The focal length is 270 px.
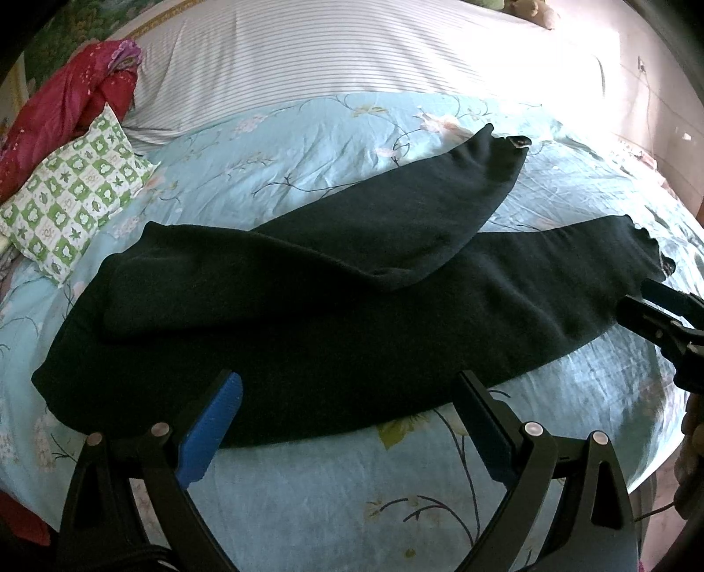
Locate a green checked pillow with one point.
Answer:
[71, 198]

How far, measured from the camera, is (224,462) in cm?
13.0

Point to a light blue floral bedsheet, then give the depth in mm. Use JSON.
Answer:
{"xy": [330, 493], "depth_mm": 119}

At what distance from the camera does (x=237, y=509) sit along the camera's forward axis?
0.11 meters

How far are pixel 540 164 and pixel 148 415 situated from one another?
1.918 feet

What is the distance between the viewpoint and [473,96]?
472 mm

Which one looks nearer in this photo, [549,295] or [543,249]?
[549,295]

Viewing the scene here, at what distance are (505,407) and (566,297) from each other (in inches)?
6.72

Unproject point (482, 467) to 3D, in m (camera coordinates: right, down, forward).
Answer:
(0.077, 0.098, 0.117)

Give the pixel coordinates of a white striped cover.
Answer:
(352,53)

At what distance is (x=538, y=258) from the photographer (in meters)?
0.21

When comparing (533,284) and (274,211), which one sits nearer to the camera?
(533,284)

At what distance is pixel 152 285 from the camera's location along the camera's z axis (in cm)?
18.1

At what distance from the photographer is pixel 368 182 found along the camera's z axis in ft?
0.99

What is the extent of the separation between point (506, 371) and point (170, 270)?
0.27m

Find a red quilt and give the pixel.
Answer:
(66, 106)

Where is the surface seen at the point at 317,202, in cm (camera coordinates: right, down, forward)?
(-3.0, -9.7, 27.2)

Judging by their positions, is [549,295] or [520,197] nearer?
[549,295]

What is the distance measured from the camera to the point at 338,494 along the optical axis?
119 millimetres

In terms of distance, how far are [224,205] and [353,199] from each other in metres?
0.18

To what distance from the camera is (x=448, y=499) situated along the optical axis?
0.11 meters
